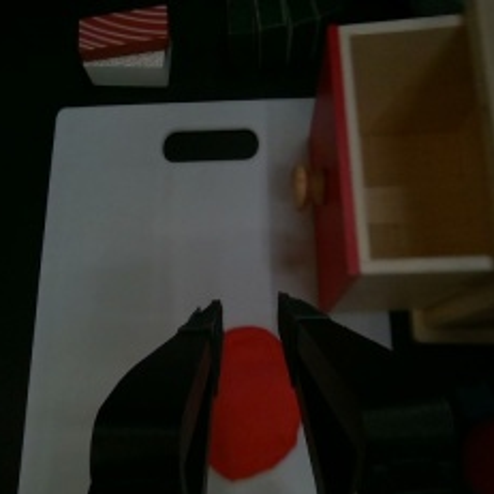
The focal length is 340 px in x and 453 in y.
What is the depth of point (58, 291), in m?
0.275
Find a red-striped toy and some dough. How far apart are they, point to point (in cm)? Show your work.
Red-striped toy: pixel (127, 31), depth ≈ 29.4 cm
Dough: pixel (257, 422), depth ≈ 23.9 cm
Gap across the image ≈ 26.5 cm
Depth gap = 29.4 − 23.9 = 5.5 cm
Distance = √(gap across the image² + depth gap²) = √(26.5² + 5.5²) = 27.1 cm
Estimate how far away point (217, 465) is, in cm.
23.7
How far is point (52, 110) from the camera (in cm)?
31.4
